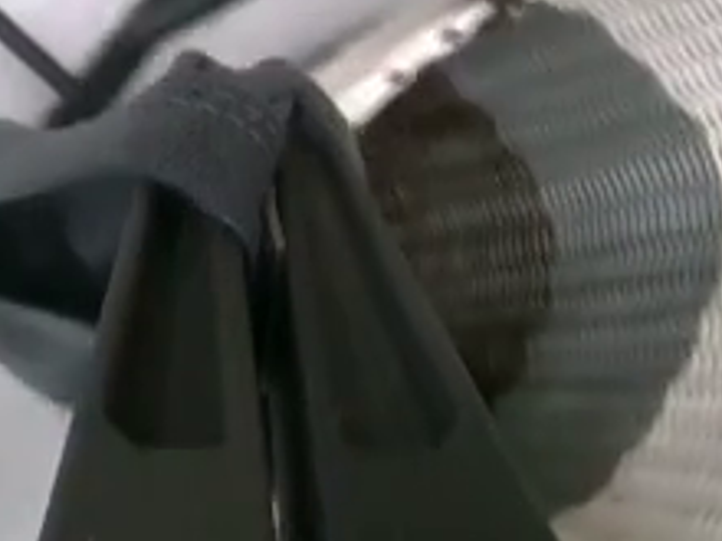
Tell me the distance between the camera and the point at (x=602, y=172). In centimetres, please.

87.9 cm

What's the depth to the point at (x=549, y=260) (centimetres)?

93.5 cm

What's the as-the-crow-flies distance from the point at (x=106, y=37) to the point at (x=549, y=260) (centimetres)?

41.6 cm

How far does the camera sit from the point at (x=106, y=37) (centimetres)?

86.9 cm

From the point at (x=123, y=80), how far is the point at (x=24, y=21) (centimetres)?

9.6 cm

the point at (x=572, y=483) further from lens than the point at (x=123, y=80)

no

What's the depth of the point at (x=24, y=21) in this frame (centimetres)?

83.0 cm

